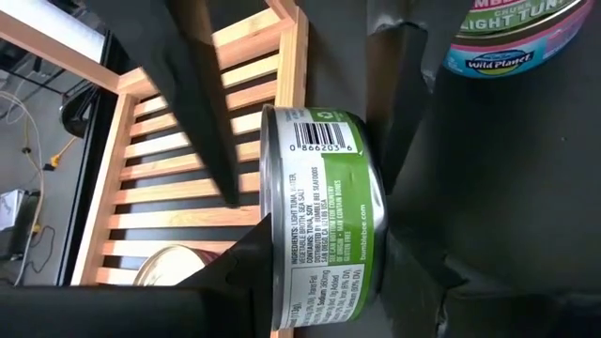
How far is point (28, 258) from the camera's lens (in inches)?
87.74

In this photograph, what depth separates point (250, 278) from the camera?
6.4 cm

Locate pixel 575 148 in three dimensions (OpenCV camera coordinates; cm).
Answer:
(13.3, -1.1, 14.7)

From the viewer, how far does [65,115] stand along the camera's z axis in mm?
391

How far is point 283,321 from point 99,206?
30.8cm

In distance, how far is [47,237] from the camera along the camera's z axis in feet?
7.141

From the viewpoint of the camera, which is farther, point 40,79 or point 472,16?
point 40,79

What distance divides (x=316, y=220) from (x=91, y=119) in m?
0.415

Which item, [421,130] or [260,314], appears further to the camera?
[421,130]

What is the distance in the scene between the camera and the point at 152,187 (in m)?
0.307

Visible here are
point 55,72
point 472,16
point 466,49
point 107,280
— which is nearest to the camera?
point 472,16

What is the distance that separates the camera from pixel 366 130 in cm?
10.2

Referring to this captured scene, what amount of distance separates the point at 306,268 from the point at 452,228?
11.2 centimetres

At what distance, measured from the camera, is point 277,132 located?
0.093m

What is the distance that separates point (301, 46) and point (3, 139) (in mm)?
4413

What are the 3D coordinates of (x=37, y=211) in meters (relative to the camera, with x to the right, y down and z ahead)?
(-2.078, 0.314, 2.351)

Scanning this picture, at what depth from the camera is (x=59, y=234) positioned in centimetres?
209.9
